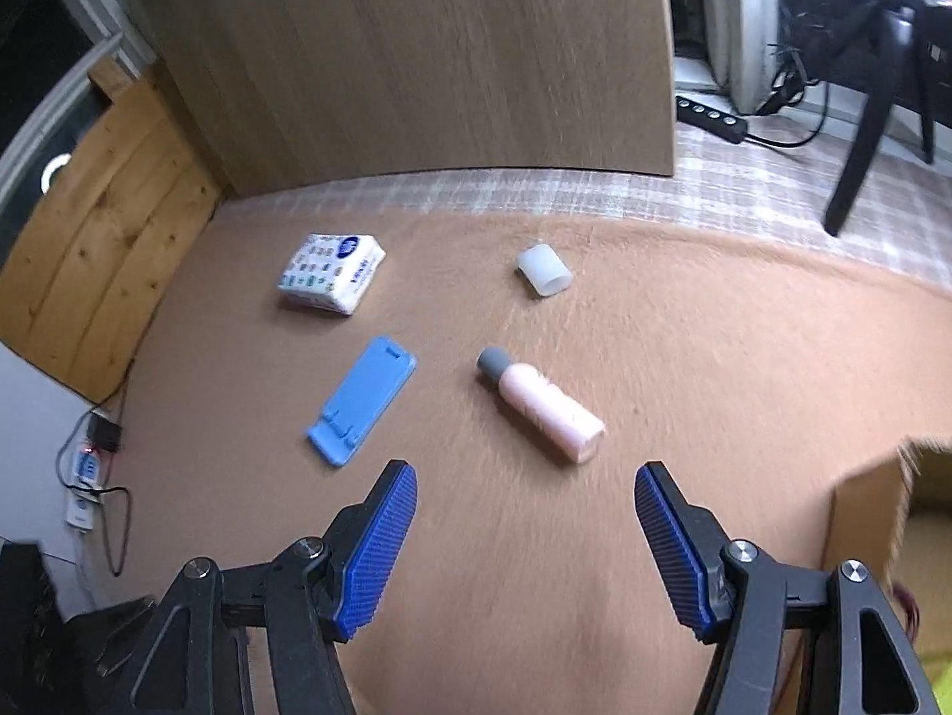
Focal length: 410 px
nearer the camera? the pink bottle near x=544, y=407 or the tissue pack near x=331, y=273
pink bottle
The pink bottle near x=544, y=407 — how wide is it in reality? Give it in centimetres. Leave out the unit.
1.8
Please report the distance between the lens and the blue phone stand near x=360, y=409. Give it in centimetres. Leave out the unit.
21.2
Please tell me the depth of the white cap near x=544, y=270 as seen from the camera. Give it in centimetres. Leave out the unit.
21.0
